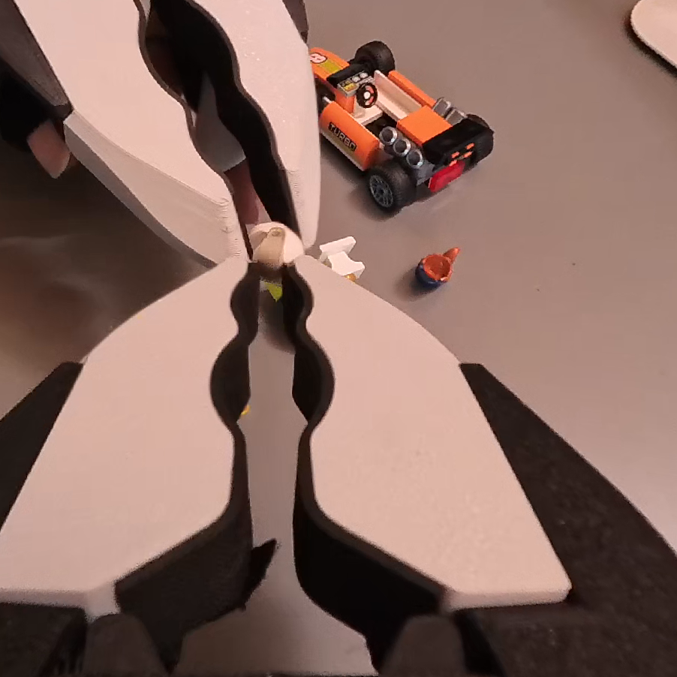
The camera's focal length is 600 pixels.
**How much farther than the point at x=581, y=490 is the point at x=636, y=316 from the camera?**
0.163 m

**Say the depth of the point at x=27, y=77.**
0.125 m

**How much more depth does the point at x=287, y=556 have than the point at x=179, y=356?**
0.098 m

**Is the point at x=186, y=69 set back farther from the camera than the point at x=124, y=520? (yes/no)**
yes

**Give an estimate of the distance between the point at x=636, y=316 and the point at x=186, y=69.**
0.186 m

